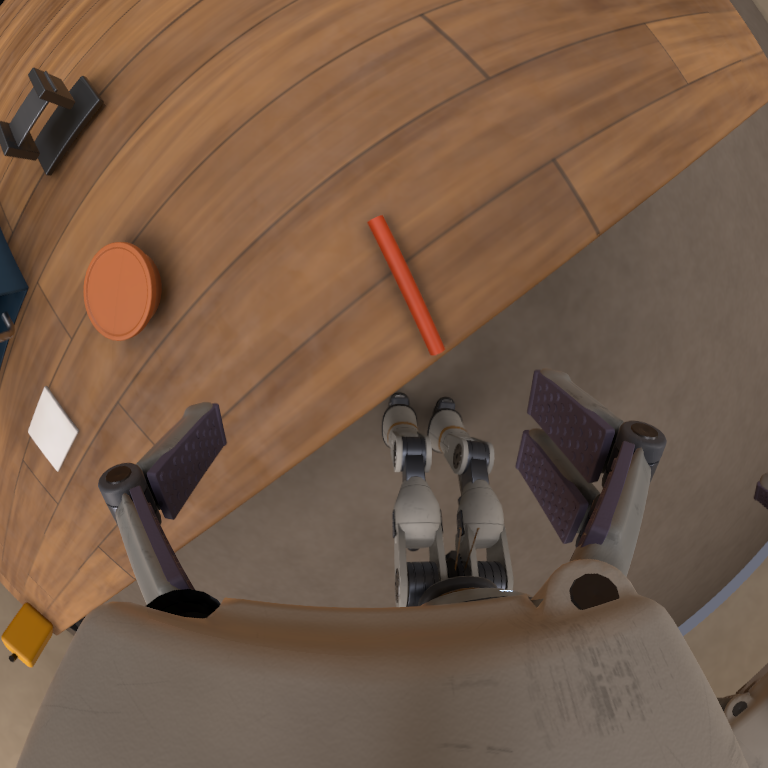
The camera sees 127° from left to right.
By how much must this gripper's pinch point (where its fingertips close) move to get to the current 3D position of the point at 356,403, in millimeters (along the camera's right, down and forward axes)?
(-25, 5, 228)

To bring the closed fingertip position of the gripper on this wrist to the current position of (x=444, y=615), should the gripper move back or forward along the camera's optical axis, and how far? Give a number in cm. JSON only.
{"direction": "back", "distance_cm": 9.2}

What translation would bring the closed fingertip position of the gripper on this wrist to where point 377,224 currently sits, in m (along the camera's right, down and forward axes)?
(-0.002, -0.157, 0.156)

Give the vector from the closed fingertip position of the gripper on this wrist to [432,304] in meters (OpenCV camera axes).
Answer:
(0.051, -0.092, 0.197)

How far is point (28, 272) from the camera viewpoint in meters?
0.282

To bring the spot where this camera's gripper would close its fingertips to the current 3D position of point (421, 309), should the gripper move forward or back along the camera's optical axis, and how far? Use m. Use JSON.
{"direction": "forward", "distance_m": 0.183}

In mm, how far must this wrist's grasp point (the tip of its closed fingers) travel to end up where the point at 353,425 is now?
1153

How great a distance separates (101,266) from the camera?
0.868 feet

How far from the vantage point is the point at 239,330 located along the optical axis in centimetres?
32.8

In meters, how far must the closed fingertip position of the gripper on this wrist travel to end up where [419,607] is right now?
0.092

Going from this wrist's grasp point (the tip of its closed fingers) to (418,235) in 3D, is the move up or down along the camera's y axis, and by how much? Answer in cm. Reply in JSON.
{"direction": "up", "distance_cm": 15.5}

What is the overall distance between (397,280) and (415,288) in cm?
1.8

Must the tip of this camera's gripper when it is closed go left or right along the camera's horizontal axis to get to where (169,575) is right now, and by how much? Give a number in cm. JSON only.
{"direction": "left", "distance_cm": 3.8}

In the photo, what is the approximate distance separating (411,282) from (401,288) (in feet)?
0.035

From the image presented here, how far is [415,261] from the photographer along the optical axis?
1.027 ft

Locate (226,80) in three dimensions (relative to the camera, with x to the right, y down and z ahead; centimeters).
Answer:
(-16.5, -31.7, 23.7)

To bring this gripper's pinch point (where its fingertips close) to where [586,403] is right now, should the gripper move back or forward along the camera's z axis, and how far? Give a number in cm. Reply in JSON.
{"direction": "back", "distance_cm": 3.7}

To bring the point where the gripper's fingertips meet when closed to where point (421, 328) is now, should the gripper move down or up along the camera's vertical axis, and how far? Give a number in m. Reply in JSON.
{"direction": "up", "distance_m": 0.067}

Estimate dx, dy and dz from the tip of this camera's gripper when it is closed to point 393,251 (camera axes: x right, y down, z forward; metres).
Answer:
(0.012, -0.134, 0.165)

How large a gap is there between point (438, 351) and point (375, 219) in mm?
136
